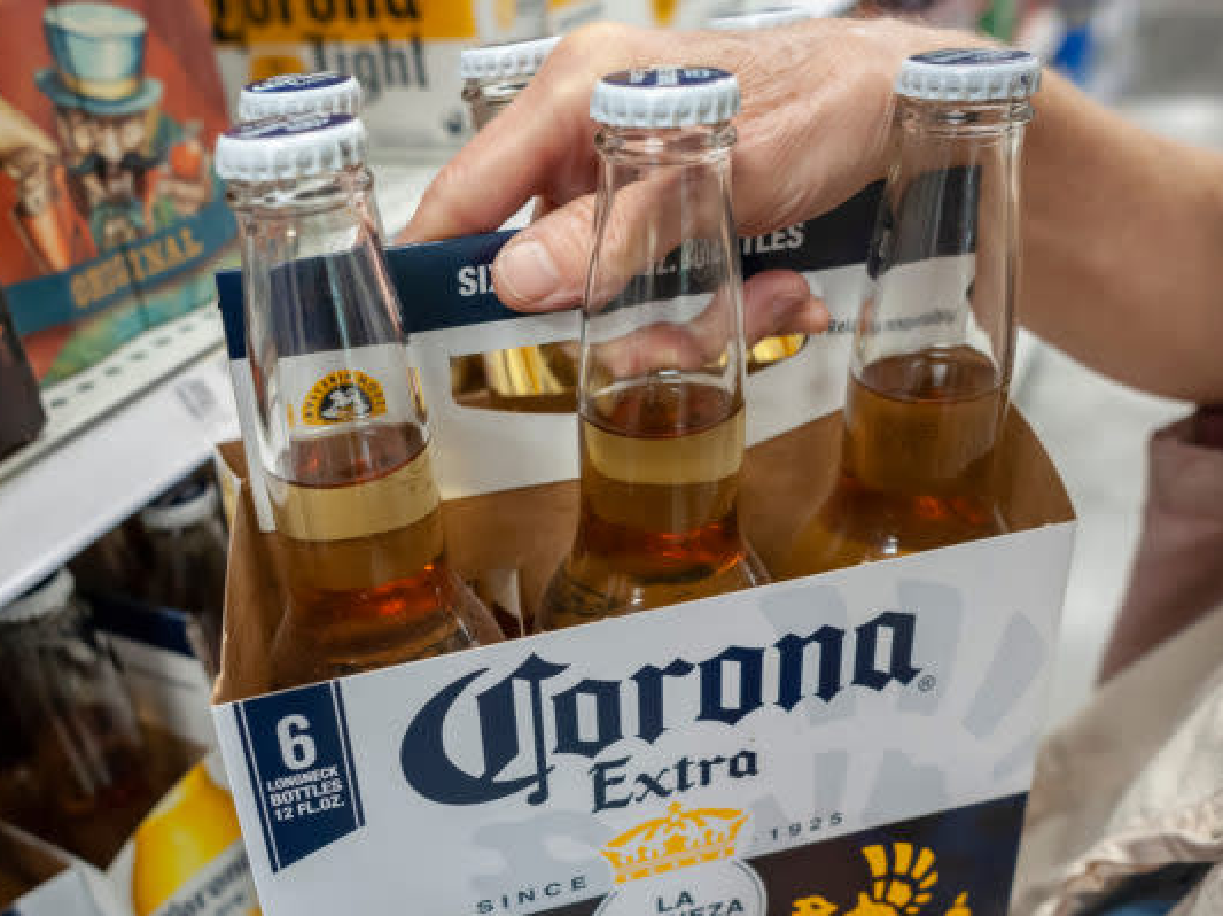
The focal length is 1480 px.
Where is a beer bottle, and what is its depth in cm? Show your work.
Position in the image: (661, 356)
Endpoints: (643, 609), (675, 67)
Apparent span = √((675 - 643)² + (609 - 67)²) = 543 px
Physical span ≈ 12.1 cm
Depth = focal length × physical span / apparent span = 1480 × 12.1 / 543 = 33.0 cm
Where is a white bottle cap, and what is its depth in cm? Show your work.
Position in the image: (664, 97)
Endpoints: (593, 102), (737, 95)
Apparent span = √((737 - 593)² + (102 - 95)²) = 144 px
Physical span ≈ 2.9 cm
Depth = focal length × physical span / apparent span = 1480 × 2.9 / 144 = 29.8 cm
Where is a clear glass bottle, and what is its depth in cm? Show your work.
Position in the image: (336, 414)
Endpoints: (285, 120), (377, 666)
Apparent span = √((377 - 285)² + (666 - 120)²) = 554 px
Physical span ≈ 11.8 cm
Depth = focal length × physical span / apparent span = 1480 × 11.8 / 554 = 31.5 cm
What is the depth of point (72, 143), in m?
0.433
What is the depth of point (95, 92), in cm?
43.7
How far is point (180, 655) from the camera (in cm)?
43.6
